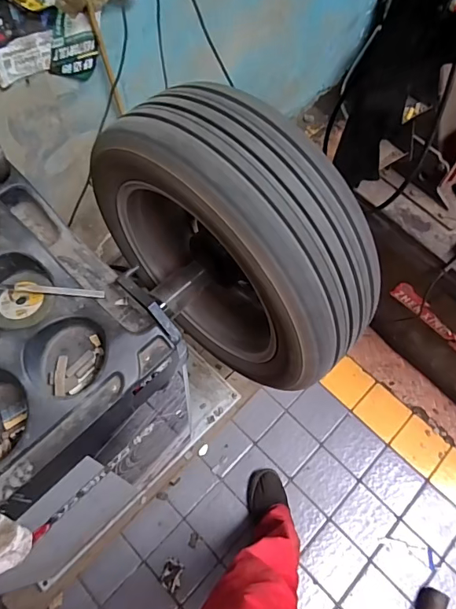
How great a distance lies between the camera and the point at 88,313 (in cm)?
65.6

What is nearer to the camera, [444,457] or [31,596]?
[31,596]

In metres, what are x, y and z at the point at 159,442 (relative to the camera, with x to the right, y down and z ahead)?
(-0.191, 0.384, 1.242)

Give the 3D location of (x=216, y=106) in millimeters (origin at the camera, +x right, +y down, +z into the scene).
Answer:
(-17, -300, 678)

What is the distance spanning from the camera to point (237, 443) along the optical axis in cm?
144.1

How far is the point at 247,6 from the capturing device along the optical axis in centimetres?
148.5

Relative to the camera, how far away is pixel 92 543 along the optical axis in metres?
1.220

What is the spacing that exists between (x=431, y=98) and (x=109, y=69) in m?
0.796

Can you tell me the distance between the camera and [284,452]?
1.442 meters

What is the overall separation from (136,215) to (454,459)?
4.174 feet

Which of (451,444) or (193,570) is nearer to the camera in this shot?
(193,570)

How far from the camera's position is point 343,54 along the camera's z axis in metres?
2.106

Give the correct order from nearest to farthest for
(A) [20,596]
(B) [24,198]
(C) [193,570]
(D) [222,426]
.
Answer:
(B) [24,198]
(A) [20,596]
(C) [193,570]
(D) [222,426]

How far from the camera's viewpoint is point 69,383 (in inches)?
25.30

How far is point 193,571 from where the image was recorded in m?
1.287

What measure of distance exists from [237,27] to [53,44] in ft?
2.409

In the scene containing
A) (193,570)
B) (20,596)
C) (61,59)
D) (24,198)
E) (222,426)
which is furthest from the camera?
(222,426)

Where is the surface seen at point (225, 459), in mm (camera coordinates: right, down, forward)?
(-9, 490, 1417)

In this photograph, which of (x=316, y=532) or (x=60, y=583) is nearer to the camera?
(x=60, y=583)

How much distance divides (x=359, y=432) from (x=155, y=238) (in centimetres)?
95.9

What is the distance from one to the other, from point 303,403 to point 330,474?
0.770 ft

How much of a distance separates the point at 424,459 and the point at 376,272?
0.991 m

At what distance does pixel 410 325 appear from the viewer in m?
1.479
